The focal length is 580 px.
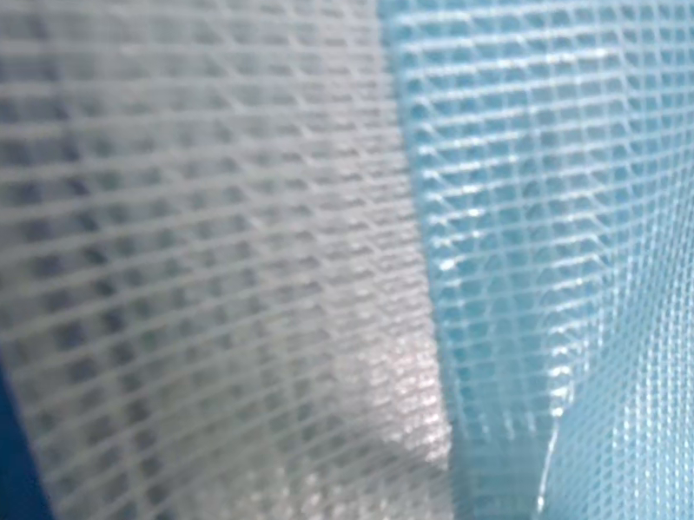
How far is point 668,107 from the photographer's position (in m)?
0.081

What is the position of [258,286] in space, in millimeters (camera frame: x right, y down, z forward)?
(-8, 3, 66)

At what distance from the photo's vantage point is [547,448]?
0.086 m

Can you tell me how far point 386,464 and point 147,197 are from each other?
0.041 m

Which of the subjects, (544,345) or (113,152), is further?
(544,345)

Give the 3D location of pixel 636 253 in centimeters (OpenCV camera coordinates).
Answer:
(4.6, -0.1, 8.6)

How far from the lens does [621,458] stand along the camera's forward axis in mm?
96

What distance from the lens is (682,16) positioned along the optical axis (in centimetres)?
7.8

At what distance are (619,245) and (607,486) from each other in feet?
0.141

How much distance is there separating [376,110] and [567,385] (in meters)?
0.049

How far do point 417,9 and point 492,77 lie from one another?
0.038ft

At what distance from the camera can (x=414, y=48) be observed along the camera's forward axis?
0.213 ft

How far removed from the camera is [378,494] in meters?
0.078

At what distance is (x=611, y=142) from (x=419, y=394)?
43 mm

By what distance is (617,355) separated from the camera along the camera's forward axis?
0.090 metres

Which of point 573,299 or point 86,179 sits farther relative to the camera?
point 573,299

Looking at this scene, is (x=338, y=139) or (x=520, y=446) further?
(x=520, y=446)

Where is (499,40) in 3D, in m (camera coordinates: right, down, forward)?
(0.018, -0.024, 0.068)

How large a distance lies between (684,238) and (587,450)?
39mm

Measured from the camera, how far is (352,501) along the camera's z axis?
0.077m

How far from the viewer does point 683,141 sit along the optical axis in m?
0.085
